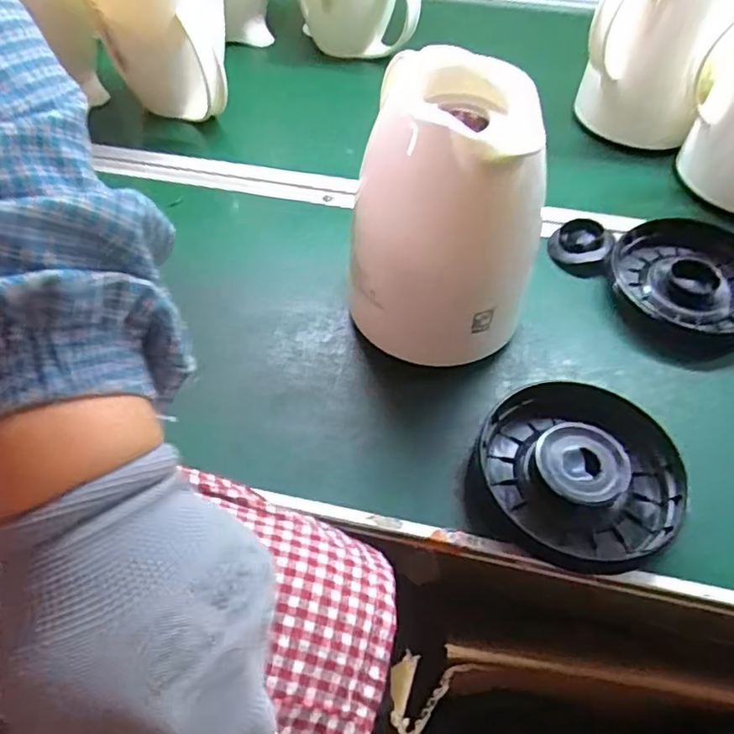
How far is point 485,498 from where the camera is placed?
42.8cm

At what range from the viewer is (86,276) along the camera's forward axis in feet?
0.642

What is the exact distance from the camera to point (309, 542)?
1.162 feet

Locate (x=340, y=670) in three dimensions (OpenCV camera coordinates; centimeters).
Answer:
(-1.4, 16.0, 31.6)

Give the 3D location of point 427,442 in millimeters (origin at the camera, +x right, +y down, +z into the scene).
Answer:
(47, 58, 465)

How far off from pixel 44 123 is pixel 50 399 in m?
0.096

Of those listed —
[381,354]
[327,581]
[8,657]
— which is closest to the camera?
[8,657]

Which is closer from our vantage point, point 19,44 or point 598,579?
point 19,44

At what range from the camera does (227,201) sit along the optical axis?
2.073 ft

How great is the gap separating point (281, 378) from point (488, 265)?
19.4 centimetres

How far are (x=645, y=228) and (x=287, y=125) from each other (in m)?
0.470

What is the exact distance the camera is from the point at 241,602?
0.653 ft

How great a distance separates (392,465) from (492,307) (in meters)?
0.139

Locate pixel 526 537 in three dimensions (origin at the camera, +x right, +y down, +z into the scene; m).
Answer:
(0.107, 0.114, 0.403)

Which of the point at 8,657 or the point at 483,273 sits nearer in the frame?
the point at 8,657

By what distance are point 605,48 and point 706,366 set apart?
0.338 m

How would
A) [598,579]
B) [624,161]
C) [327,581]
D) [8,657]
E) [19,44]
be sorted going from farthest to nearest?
[624,161], [598,579], [327,581], [19,44], [8,657]

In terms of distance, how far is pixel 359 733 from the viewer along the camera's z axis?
312 mm

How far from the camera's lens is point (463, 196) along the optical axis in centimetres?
38.8

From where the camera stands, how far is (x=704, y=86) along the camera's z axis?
23.11 inches

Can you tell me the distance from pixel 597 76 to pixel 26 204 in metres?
0.634

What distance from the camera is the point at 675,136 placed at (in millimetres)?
637

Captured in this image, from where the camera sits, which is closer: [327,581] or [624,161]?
[327,581]
